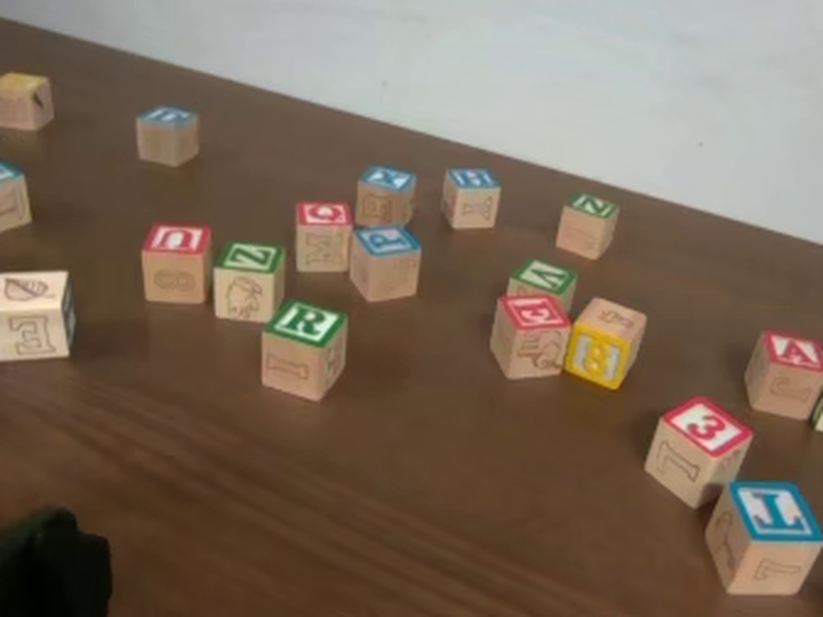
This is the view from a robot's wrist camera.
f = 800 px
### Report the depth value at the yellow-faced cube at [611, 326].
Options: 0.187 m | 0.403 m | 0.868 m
0.403 m

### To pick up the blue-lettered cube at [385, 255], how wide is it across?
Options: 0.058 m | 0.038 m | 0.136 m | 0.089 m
0.038 m

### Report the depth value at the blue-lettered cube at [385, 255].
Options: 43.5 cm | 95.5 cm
43.5 cm

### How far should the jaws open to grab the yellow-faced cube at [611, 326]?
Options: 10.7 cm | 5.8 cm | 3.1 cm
3.1 cm

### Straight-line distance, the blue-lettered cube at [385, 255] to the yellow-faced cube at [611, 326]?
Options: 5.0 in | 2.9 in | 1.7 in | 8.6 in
5.0 in

